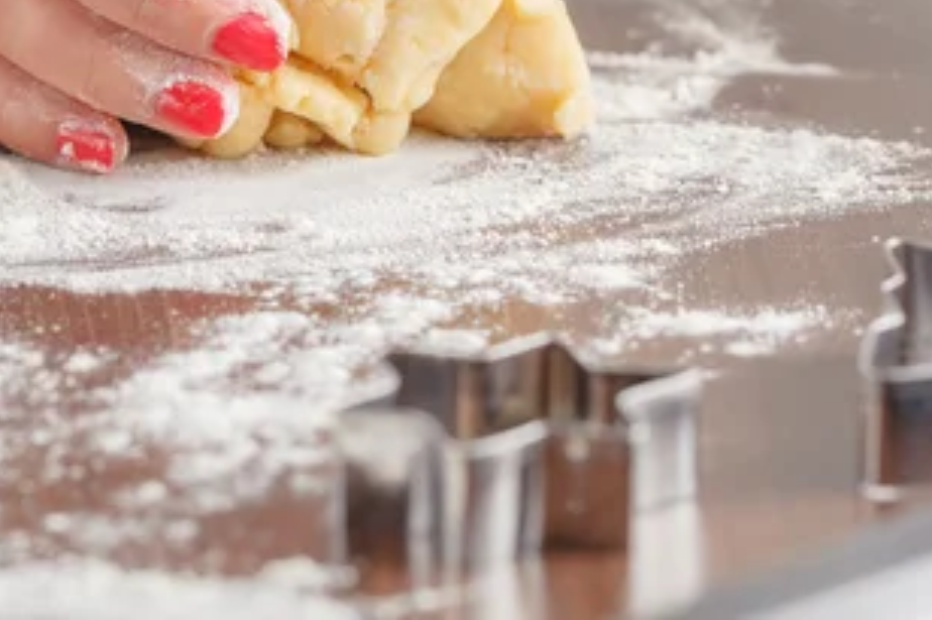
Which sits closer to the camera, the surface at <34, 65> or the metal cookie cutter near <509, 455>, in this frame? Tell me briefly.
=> Looks like the metal cookie cutter near <509, 455>.
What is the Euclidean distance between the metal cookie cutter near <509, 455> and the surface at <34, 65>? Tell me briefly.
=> Approximately 0.256 m.
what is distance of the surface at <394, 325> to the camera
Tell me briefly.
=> Its depth is about 0.776 m.
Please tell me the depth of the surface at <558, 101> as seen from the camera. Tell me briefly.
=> The camera is 0.892 m from the surface at <558, 101>.
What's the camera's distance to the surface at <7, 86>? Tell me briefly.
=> Roughly 0.894 m.
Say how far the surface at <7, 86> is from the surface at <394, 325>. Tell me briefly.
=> Around 0.156 m.
